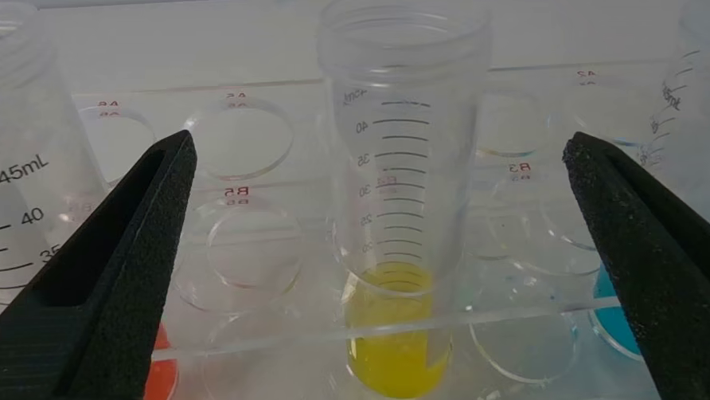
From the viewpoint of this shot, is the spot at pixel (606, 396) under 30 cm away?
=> Yes
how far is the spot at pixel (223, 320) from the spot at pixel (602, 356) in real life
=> 12 cm
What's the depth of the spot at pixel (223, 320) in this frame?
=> 17 cm
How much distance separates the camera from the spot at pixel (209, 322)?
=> 17 cm
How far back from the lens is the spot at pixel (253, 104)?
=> 24 cm
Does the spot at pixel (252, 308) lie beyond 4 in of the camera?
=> Yes
